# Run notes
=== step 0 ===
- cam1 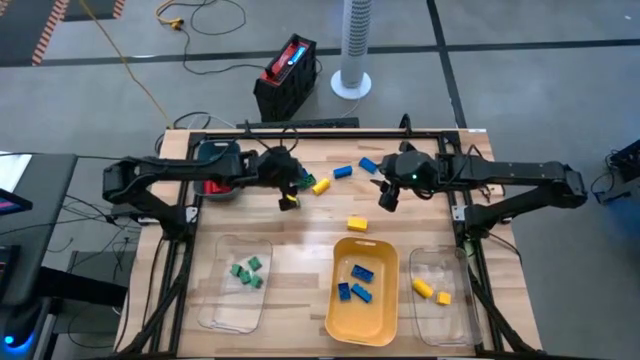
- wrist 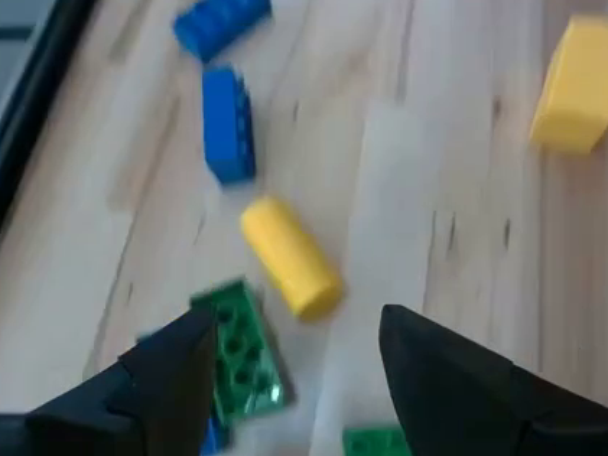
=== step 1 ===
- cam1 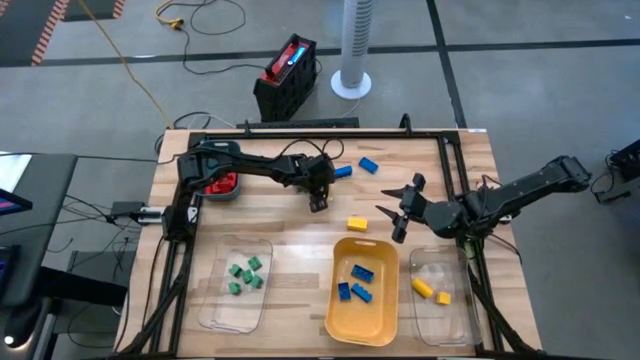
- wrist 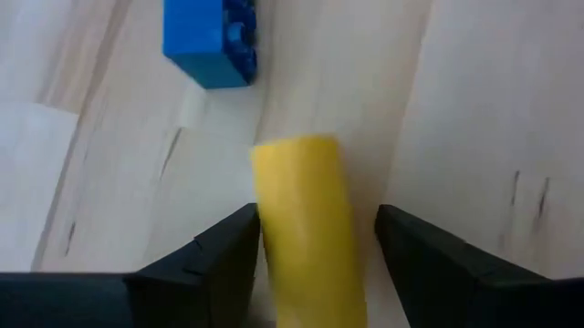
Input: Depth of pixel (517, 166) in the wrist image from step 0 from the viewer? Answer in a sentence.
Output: The depth of pixel (517, 166) in the wrist image from step 0 is 10.6 inches.
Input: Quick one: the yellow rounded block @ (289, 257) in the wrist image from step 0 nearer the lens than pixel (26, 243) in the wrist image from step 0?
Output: yes
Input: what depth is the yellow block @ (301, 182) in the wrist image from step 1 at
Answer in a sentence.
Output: The estimated depth of the yellow block @ (301, 182) in the wrist image from step 1 from the camera is 3.4 inches.
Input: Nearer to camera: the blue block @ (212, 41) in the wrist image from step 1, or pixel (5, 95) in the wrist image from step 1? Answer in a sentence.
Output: Comparing the blue block @ (212, 41) in the wrist image from step 1 and pixel (5, 95) in the wrist image from step 1, the smaller distance from the camera belongs to the blue block @ (212, 41) in the wrist image from step 1.
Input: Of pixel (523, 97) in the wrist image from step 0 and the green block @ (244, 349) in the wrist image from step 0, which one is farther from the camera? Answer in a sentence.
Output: For the green block @ (244, 349) in the wrist image from step 0 versus pixel (523, 97) in the wrist image from step 0, the deeper object is pixel (523, 97) in the wrist image from step 0.
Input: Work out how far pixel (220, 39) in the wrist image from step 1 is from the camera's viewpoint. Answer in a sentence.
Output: The distance between the lens and pixel (220, 39) in the wrist image from step 1 is 3.6 inches.
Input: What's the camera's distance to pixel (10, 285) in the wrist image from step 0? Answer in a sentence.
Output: The z-distance from the camera to pixel (10, 285) in the wrist image from step 0 is 11.0 inches.
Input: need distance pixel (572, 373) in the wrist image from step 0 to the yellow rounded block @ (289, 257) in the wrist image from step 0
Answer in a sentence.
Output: The real-world distance between pixel (572, 373) in the wrist image from step 0 and the yellow rounded block @ (289, 257) in the wrist image from step 0 is approximately 5.6 inches.
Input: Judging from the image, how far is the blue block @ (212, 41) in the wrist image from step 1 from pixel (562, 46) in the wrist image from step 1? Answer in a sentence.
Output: The blue block @ (212, 41) in the wrist image from step 1 and pixel (562, 46) in the wrist image from step 1 sit about 4.9 inches from each other.
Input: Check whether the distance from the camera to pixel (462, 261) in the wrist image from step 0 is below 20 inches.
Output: yes
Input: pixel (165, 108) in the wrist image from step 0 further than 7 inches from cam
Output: yes
